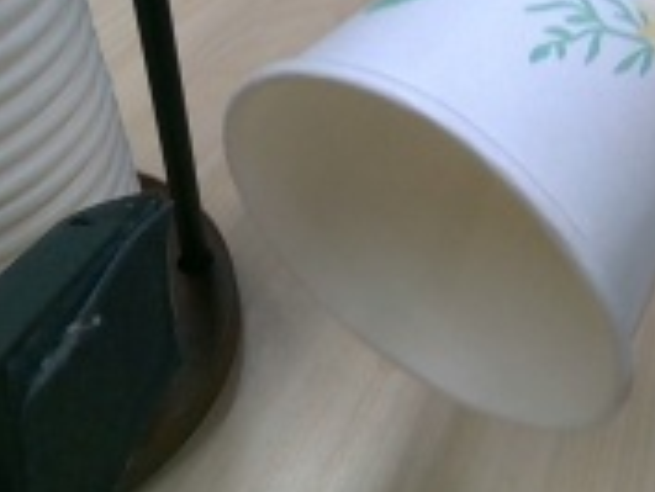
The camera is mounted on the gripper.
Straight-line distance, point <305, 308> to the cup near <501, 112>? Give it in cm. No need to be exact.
12 centimeters.
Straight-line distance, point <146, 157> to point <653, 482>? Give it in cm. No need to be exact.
17 centimeters.
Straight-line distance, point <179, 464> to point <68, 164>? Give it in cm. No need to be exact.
7 centimeters.
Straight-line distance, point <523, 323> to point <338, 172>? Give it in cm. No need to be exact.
3 centimeters.
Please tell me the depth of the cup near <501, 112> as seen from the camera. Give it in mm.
89 millimeters.
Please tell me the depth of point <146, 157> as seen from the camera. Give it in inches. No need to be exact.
10 inches.
